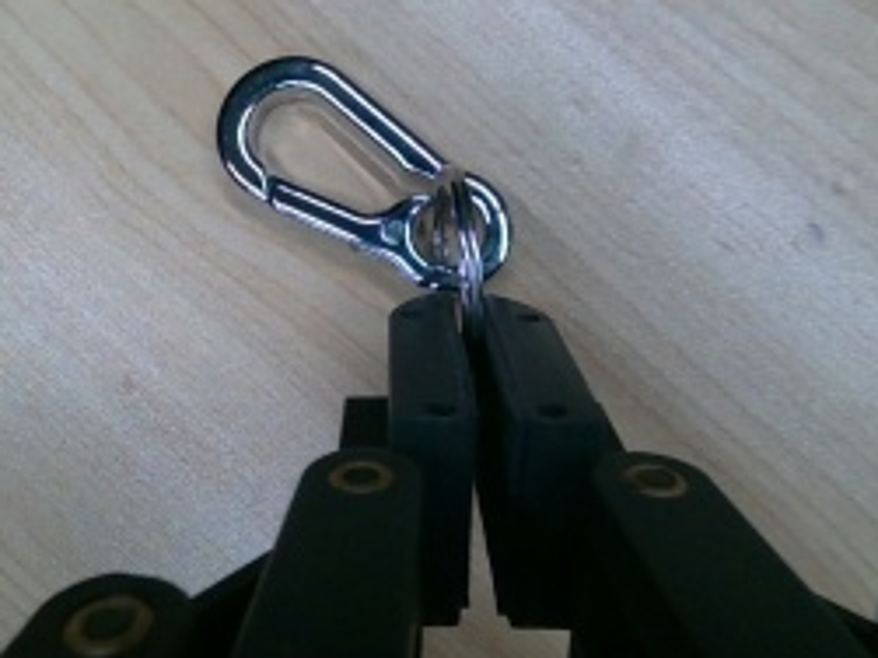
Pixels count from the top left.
is the metal snap hook at pixel 393,236 over 4 cm wide Answer: no
Tell me the distance from the viewpoint to the metal snap hook at pixel 393,236. In centimetres, please. Answer: 10.8
